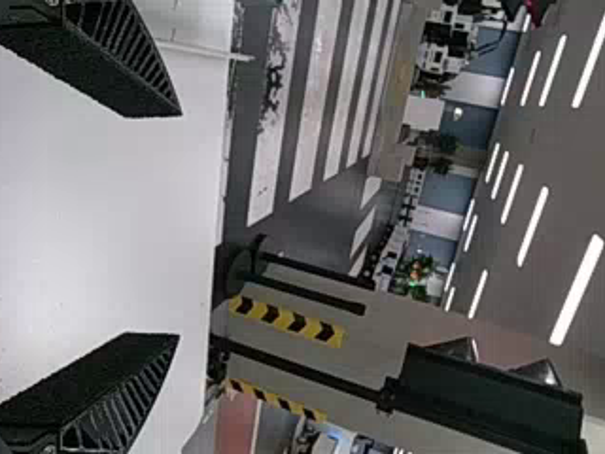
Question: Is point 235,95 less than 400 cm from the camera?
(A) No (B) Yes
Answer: B

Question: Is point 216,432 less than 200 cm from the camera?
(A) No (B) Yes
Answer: A

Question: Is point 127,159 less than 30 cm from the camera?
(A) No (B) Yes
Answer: A

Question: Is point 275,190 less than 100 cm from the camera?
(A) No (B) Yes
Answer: A

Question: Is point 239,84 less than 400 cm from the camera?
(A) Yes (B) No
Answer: A

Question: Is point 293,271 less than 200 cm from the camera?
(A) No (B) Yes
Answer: A

